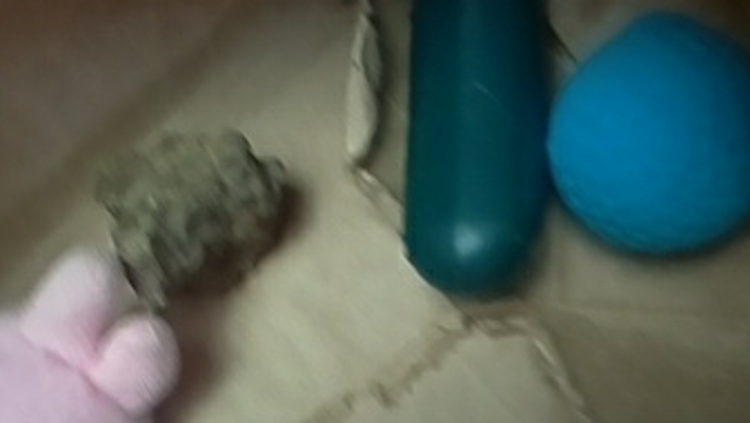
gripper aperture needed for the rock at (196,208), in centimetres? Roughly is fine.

3 cm

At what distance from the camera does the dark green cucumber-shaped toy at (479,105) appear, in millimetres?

131 mm

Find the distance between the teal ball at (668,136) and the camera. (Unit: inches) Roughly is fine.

5 in

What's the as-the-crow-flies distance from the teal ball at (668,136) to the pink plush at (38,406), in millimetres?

118 mm

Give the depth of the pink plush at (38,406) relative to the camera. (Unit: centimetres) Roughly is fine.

13 cm

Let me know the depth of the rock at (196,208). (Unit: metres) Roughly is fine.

0.14 m

